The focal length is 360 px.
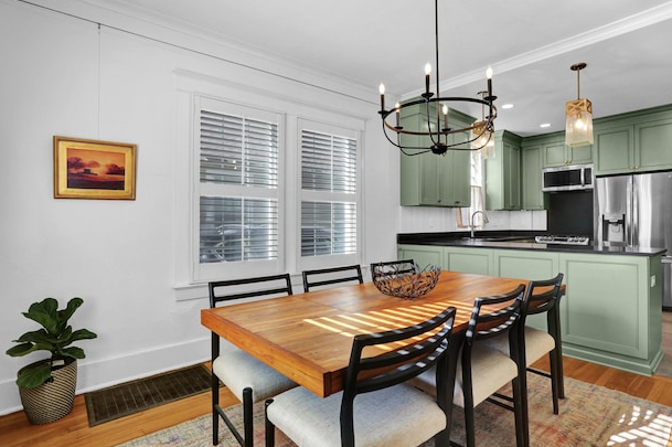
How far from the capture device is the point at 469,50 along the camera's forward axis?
10.5 ft

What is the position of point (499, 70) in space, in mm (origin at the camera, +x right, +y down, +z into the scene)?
(1561, -1466, 3448)

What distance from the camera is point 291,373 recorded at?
1242 millimetres

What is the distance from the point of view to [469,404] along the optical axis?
5.11ft

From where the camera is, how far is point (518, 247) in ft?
11.4

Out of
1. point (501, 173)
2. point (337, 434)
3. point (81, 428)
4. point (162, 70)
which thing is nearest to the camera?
point (337, 434)

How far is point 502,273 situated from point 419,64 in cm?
220

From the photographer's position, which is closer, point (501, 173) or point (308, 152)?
point (308, 152)

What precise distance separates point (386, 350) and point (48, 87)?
8.73ft

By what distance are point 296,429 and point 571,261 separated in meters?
2.83

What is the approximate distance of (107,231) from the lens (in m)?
2.58

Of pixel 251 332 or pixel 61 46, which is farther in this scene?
pixel 61 46

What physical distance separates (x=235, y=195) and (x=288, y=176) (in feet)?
1.89

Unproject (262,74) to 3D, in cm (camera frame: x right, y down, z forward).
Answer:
(-67, -135, 330)

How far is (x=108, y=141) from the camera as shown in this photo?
101 inches

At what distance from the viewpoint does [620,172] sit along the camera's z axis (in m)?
4.92

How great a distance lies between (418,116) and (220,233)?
2659 mm

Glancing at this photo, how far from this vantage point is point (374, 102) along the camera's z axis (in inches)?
167

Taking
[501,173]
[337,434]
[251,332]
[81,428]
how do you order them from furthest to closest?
[501,173], [81,428], [251,332], [337,434]

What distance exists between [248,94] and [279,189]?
34.8 inches

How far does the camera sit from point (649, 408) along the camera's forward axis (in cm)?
223

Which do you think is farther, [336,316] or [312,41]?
[312,41]

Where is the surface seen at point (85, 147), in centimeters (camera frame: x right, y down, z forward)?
(-169, -52, 247)
